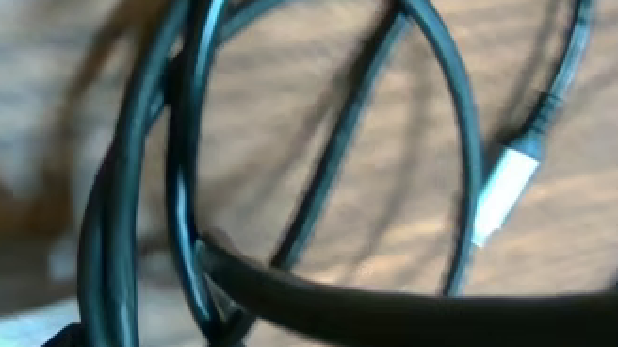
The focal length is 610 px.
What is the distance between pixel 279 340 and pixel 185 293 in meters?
0.043

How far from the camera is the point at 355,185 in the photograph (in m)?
0.138

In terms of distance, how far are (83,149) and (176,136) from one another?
1.5cm

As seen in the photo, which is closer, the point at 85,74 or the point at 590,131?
the point at 85,74

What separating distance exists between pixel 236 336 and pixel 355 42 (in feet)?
0.201

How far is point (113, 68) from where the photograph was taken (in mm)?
90

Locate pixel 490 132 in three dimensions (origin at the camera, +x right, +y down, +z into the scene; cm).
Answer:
(4.6, -1.1, 16.1)

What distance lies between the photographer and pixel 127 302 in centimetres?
9.9

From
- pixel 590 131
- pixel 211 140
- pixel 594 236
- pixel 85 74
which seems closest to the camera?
pixel 85 74

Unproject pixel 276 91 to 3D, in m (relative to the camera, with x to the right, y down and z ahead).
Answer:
(-0.006, -0.015, 0.111)

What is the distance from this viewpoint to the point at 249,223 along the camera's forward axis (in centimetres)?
12.3

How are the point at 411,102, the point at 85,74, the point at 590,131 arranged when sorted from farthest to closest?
1. the point at 590,131
2. the point at 411,102
3. the point at 85,74

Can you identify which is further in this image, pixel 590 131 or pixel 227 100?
pixel 590 131

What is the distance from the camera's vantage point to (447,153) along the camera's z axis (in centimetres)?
15.4

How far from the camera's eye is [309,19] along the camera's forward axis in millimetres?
108

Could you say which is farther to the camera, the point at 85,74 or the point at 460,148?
the point at 460,148

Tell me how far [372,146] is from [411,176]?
1.9 cm

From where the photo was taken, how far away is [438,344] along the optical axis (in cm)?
5.1

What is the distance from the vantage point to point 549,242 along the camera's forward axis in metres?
0.214

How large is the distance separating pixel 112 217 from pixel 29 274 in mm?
18

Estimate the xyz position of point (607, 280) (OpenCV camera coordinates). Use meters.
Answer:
(0.123, 0.044, 0.267)

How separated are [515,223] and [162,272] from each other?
0.389 ft

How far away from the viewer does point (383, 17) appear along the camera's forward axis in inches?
4.68
